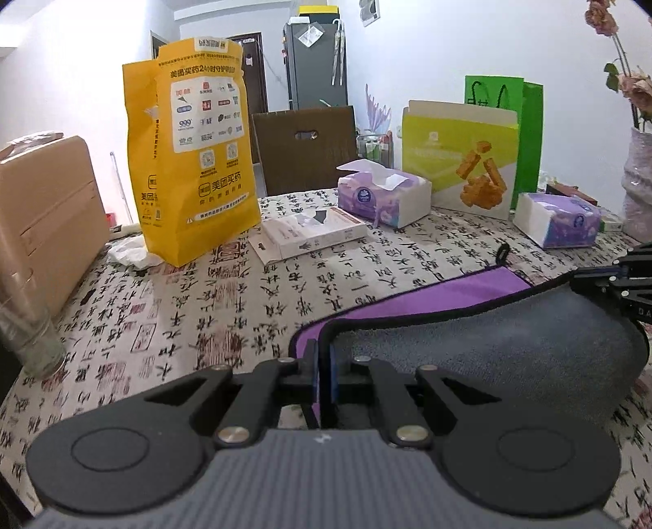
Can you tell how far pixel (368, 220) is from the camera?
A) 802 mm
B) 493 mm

B

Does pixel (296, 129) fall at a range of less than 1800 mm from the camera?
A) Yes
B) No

A

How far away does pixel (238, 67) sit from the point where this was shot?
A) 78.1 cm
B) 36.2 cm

B

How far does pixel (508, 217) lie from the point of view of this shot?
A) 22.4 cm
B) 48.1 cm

B

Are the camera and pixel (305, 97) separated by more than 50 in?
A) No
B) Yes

B

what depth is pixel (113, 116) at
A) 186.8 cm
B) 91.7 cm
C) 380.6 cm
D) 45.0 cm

A

